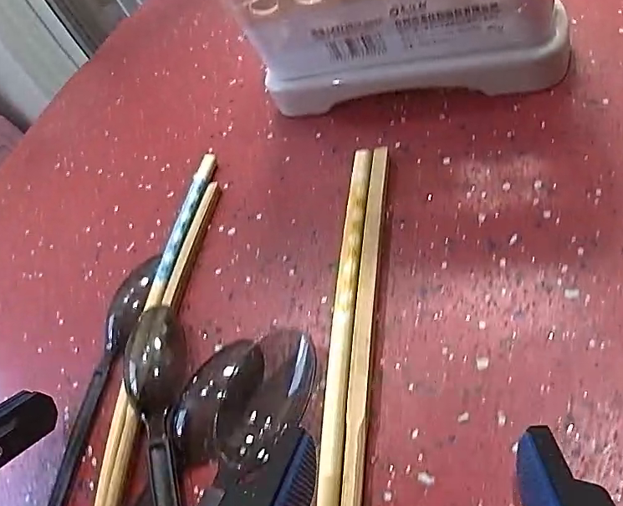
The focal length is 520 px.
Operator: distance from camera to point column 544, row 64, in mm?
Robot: 202 millimeters
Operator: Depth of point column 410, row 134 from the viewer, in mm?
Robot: 227 millimeters
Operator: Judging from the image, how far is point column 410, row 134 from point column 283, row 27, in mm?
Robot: 80 millimeters
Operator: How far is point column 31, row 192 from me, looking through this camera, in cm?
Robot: 40.0 centimeters
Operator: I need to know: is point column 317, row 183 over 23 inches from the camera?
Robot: no
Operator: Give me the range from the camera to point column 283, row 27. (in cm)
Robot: 22.8 centimeters
